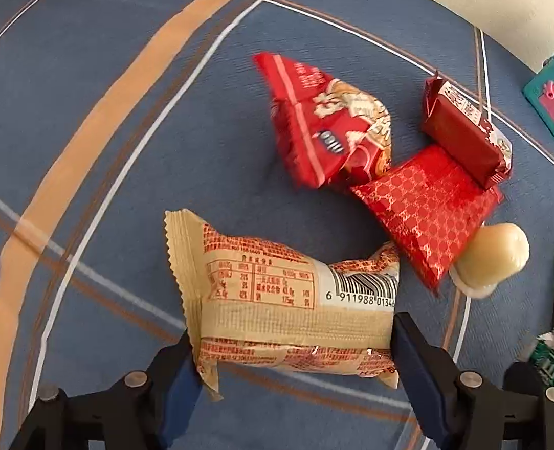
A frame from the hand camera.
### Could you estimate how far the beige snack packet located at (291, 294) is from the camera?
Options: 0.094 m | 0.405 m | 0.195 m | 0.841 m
0.094 m

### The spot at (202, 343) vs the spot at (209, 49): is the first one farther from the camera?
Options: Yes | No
No

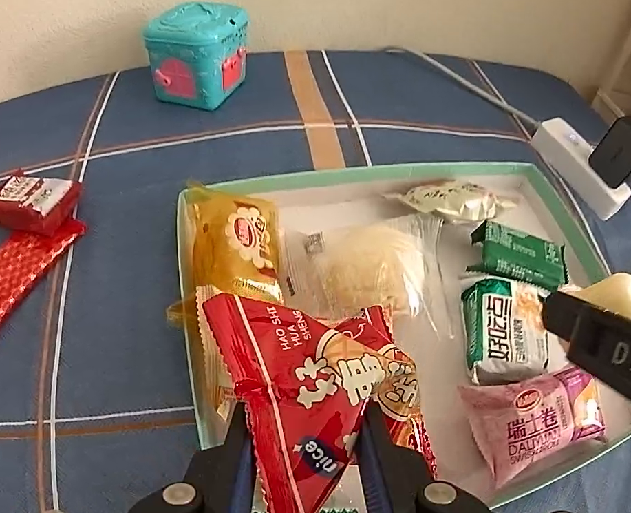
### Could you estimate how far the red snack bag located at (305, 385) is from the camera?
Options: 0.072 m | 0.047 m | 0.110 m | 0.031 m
0.110 m

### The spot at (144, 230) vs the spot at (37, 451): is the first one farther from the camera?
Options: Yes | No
Yes

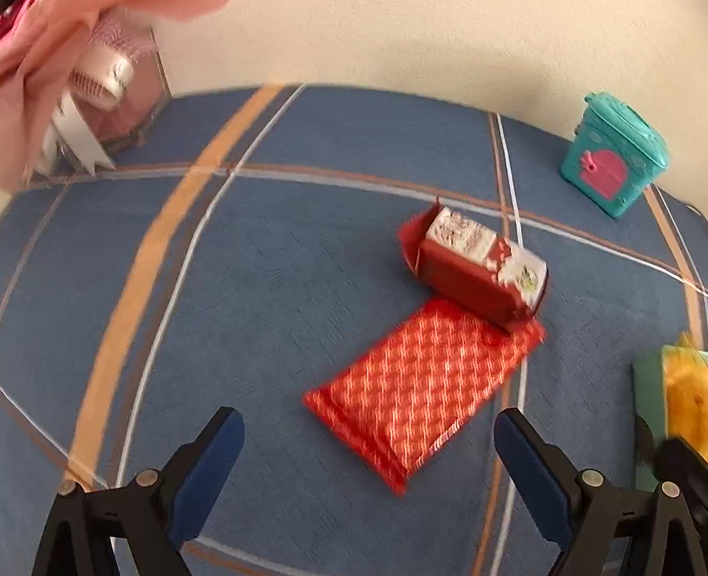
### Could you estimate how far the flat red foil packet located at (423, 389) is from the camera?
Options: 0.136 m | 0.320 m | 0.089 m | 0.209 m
0.136 m

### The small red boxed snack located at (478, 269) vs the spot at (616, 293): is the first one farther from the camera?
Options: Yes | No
No

